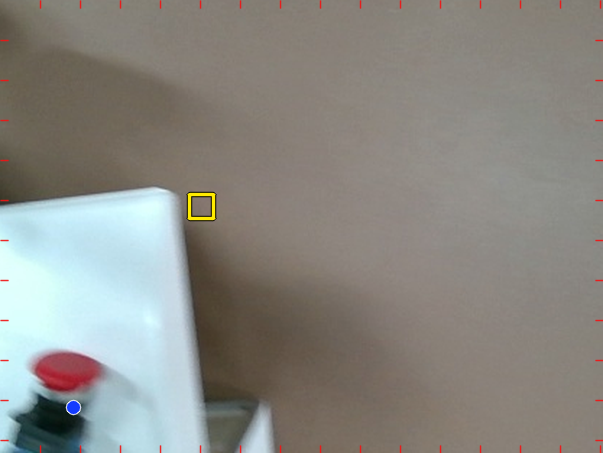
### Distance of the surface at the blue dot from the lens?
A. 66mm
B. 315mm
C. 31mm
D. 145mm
B.

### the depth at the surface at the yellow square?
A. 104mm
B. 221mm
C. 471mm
C.

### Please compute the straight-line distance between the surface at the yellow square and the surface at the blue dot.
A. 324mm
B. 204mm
B.

